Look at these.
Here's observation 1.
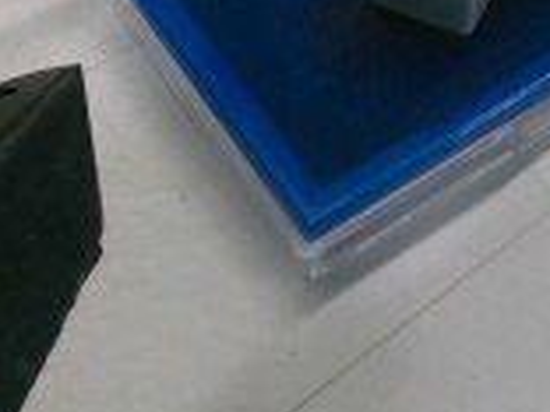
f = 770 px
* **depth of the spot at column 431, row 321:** 14.5 centimeters
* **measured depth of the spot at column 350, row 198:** 14.2 centimeters
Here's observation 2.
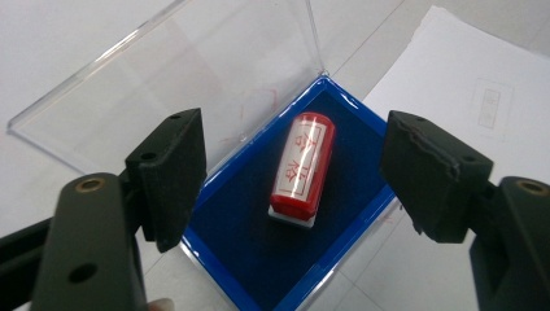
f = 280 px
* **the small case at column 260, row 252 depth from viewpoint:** 15.0 centimeters
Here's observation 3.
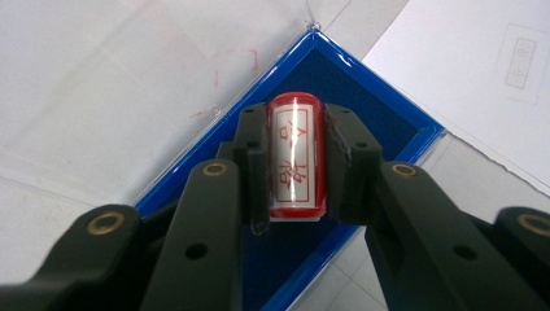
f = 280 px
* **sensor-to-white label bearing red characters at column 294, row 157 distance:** 10.4 centimeters
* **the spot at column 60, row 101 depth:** 16.5 centimeters
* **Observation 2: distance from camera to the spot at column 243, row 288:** 14.5 centimeters
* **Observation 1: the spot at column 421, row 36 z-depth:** 15.9 centimeters
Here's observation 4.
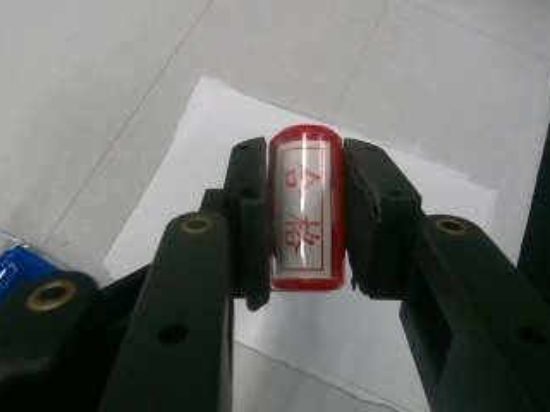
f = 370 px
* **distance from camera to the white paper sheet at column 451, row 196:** 18.2 centimeters
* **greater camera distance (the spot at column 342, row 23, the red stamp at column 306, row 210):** The spot at column 342, row 23
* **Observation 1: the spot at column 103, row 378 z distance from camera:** 14.6 centimeters
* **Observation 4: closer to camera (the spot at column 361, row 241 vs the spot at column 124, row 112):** The spot at column 361, row 241
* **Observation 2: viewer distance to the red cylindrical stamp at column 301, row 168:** 13.9 centimeters
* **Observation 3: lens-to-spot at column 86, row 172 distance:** 15.6 centimeters
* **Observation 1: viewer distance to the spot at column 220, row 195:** 16.3 centimeters
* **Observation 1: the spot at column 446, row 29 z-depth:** 16.0 centimeters
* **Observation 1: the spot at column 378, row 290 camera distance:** 14.9 centimeters
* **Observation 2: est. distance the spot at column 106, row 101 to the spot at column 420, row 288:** 23.7 centimeters
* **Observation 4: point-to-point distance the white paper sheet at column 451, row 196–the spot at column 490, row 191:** 2.1 centimeters
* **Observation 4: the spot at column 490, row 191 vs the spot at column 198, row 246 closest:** The spot at column 198, row 246
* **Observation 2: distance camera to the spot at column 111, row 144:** 19.1 centimeters
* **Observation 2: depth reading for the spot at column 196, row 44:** 21.6 centimeters
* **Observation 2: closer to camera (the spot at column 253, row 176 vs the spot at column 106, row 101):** The spot at column 253, row 176
